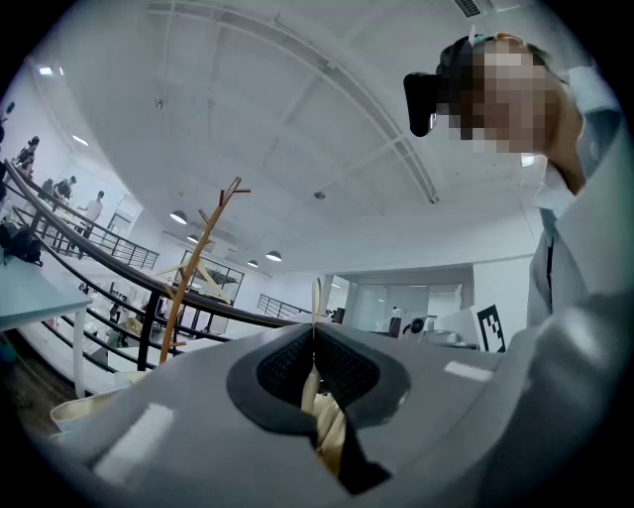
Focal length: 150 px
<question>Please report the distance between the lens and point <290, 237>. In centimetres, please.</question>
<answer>I'd say 548.0 centimetres.</answer>
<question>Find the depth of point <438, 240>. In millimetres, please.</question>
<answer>2299 millimetres.</answer>
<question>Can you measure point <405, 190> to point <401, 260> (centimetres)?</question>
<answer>Roughly 140.9 centimetres.</answer>
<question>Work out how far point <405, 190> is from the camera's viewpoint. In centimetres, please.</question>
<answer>It's roughly 251.9 centimetres from the lens.</answer>
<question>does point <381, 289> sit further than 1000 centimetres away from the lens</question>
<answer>no</answer>
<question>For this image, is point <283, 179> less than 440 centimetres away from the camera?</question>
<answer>yes</answer>
